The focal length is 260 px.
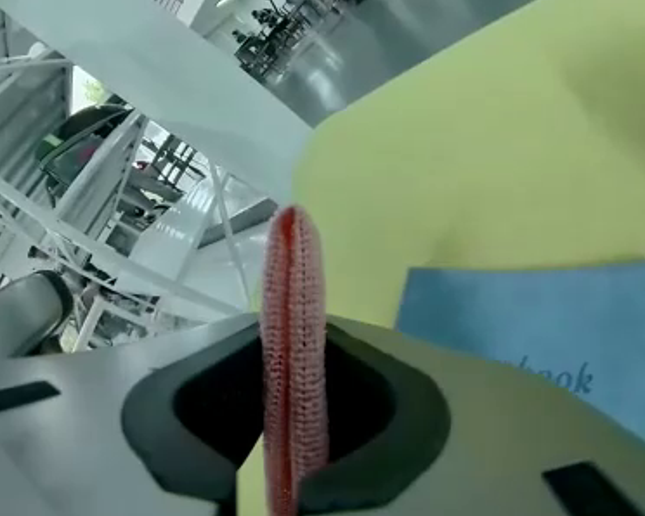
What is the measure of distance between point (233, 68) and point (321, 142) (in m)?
0.620

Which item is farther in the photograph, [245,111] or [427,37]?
[427,37]

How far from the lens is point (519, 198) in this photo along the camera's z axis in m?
0.144

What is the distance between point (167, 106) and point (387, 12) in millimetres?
1827

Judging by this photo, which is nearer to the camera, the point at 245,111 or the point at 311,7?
the point at 245,111

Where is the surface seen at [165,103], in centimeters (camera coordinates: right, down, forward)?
(-47.3, -44.7, 61.1)

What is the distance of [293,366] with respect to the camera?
0.279 feet

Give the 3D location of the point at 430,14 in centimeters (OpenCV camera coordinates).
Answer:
(65.3, -128.2, 101.2)

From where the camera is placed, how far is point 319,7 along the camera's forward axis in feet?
9.953

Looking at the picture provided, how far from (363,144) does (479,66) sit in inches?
5.79

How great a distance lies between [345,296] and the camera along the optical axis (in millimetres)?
218

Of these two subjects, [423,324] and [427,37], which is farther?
[427,37]

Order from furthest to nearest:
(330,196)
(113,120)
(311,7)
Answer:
(311,7) > (113,120) > (330,196)

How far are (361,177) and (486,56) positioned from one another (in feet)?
0.575

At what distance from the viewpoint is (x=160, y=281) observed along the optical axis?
2.280 feet

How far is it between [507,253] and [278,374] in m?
0.138

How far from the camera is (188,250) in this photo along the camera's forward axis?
31.83 inches

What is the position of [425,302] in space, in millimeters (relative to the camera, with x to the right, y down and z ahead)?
(61, 28, 159)

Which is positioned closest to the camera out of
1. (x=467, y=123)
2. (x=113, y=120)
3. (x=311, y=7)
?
(x=467, y=123)

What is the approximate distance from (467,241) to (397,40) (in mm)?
1608

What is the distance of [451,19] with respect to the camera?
0.885 meters

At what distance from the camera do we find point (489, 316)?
0.130 m

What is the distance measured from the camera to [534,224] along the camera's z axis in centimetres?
13.4
